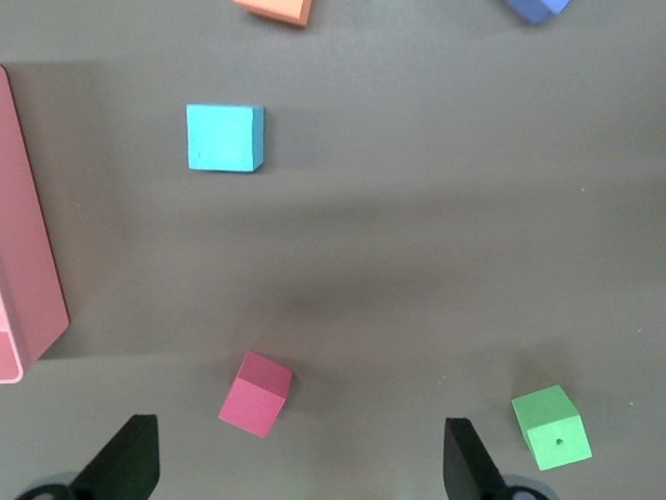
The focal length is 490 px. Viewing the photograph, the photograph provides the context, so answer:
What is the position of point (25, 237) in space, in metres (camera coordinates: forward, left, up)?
(0.505, 0.322, 0.013)

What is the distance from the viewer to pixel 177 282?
558 mm

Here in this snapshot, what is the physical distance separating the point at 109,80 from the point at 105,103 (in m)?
0.023

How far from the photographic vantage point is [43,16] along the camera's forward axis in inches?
18.76

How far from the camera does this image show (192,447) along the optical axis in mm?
627

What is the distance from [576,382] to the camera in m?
0.583

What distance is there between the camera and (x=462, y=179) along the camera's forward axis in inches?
20.23

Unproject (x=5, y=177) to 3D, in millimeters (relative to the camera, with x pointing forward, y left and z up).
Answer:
(477, 324, 72)

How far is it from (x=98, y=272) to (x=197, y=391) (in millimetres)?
186

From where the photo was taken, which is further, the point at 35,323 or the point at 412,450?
the point at 412,450

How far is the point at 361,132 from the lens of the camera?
19.76 inches

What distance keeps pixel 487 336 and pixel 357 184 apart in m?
0.236

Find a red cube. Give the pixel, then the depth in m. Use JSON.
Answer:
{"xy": [256, 391], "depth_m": 0.529}

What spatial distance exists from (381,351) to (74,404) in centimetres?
39.3

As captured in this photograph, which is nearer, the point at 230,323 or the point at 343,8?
the point at 343,8

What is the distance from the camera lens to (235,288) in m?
0.559

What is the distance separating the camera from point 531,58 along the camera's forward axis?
0.475 meters
